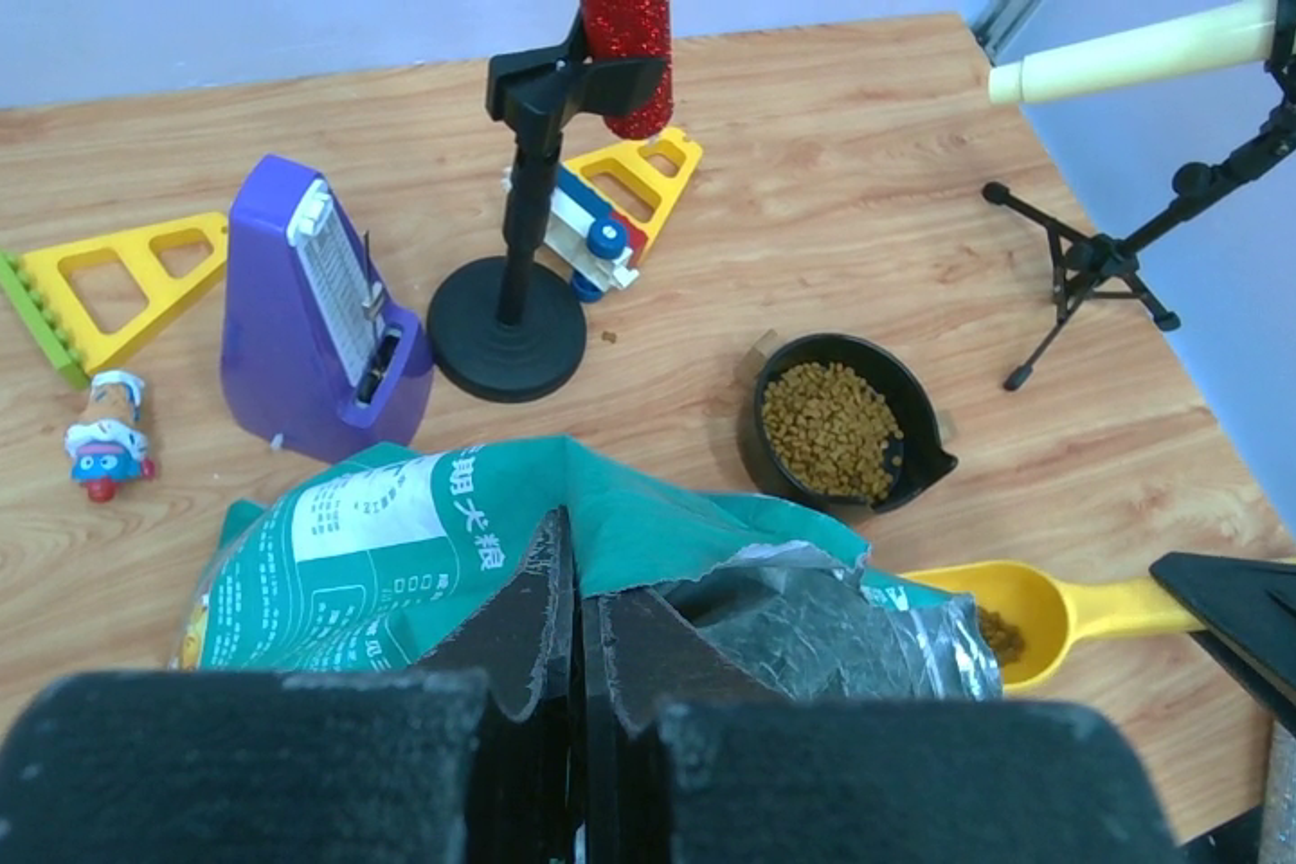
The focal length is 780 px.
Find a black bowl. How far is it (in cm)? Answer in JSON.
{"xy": [823, 350], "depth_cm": 53.3}
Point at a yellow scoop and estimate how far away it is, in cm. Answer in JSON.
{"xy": [1062, 612], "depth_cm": 33.5}
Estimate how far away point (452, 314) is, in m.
0.522
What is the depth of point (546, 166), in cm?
38.0
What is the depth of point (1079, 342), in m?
0.632
